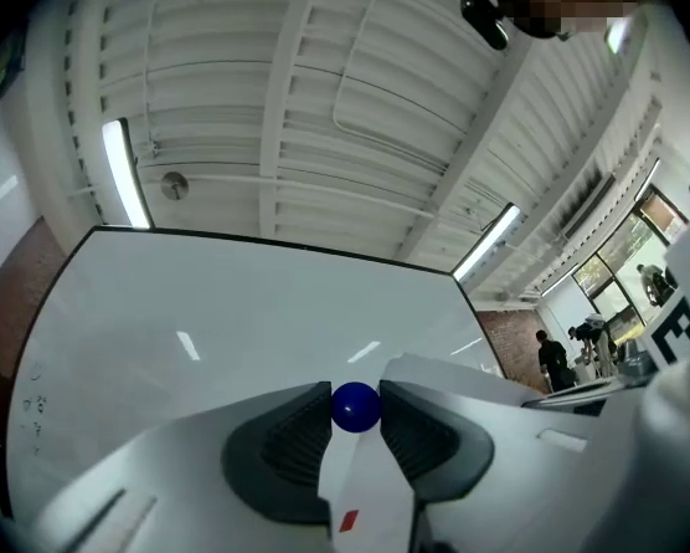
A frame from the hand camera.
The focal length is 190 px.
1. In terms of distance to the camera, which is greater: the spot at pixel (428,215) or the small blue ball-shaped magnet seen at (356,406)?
The spot at pixel (428,215).
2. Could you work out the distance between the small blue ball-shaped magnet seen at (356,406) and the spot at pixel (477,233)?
About 263.5 centimetres.
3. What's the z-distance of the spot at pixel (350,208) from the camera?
About 170.5 centimetres.
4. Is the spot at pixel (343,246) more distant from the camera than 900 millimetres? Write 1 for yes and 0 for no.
1
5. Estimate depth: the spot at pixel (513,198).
About 169.9 centimetres.
